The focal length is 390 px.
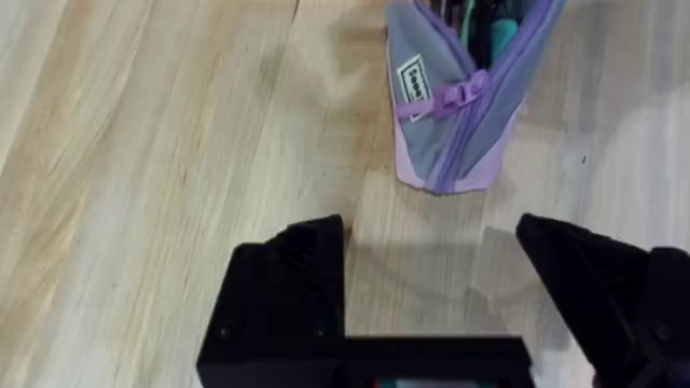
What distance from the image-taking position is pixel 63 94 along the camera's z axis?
359mm

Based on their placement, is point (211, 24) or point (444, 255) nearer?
point (444, 255)

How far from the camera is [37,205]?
13.40 inches

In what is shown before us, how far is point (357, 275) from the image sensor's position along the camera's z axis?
291 millimetres

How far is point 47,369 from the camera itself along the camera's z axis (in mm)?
310

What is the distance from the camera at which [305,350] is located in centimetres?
10.5

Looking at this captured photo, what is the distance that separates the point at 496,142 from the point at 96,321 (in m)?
0.333

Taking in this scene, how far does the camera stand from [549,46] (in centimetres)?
30.5

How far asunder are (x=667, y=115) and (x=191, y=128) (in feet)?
1.203

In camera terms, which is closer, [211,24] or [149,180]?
[149,180]

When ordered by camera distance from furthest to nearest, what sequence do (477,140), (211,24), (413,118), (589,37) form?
(211,24)
(589,37)
(413,118)
(477,140)

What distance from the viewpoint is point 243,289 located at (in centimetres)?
13.3

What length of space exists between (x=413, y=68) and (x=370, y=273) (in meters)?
0.147

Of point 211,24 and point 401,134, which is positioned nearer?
point 401,134

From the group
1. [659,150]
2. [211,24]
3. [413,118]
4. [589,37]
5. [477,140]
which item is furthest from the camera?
[211,24]

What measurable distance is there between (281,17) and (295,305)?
0.291 m

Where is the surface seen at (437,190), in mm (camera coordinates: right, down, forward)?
(66, -5, 271)

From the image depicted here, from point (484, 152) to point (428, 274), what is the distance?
9.4cm

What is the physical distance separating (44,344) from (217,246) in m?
0.160

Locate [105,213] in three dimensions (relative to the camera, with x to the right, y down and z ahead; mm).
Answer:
(-199, 13, 329)

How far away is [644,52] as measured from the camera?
0.294 m

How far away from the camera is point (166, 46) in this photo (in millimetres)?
353

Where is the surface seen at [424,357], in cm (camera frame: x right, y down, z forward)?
(2.0, 3.9, 9.5)
